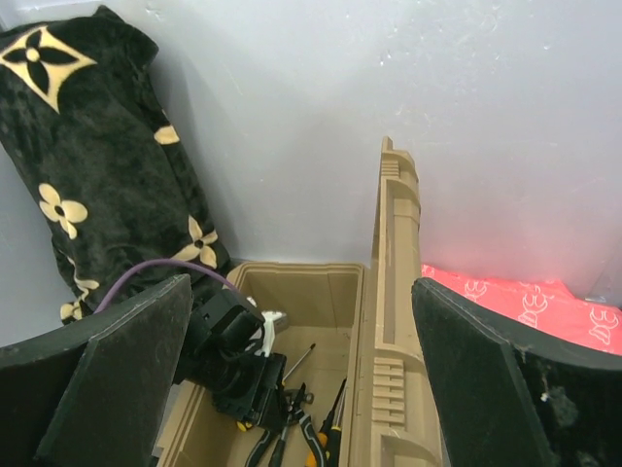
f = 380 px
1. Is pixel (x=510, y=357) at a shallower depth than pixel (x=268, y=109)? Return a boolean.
true
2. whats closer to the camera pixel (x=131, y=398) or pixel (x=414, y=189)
Pixel (x=131, y=398), by the look of it.
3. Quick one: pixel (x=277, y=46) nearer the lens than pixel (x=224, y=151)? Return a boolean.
true
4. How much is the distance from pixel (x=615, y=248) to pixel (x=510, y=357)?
Somewhere around 0.747 m.
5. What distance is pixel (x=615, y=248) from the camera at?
I'd say 0.644 m.
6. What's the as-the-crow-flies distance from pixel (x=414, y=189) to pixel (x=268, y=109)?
Estimated: 0.371 m.
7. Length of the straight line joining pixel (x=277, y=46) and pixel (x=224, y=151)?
It's about 0.250 m.
